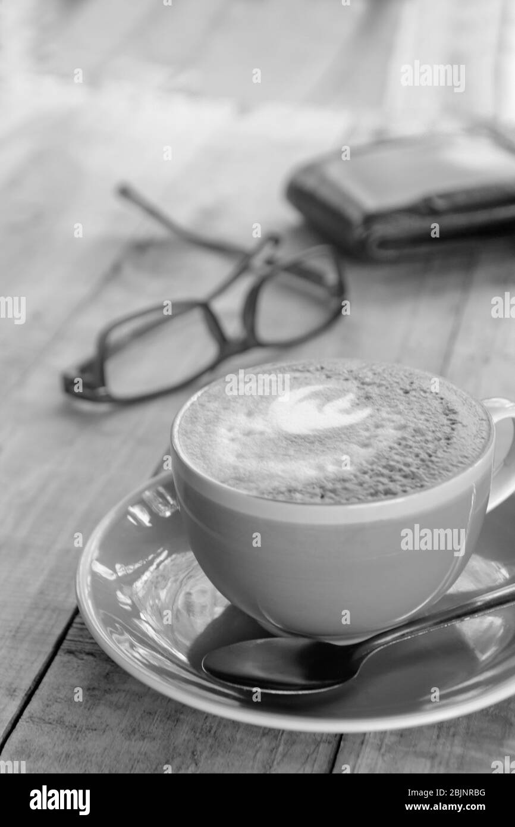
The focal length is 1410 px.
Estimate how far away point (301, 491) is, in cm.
39.6
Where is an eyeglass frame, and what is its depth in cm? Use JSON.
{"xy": [212, 323], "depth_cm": 58.9}
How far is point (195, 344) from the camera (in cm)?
61.0
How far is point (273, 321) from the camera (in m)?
0.627
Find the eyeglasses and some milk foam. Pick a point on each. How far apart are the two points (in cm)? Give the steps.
Eyeglasses: at (198, 328), depth ≈ 62.3 cm
Milk foam: at (335, 432), depth ≈ 41.4 cm
Offset across the image ≈ 6.5 cm
Depth offset = 62.3 - 41.4 = 20.9 cm
Total distance = √(offset across the image² + depth offset²) = √(6.5² + 20.9²) = 21.9 cm
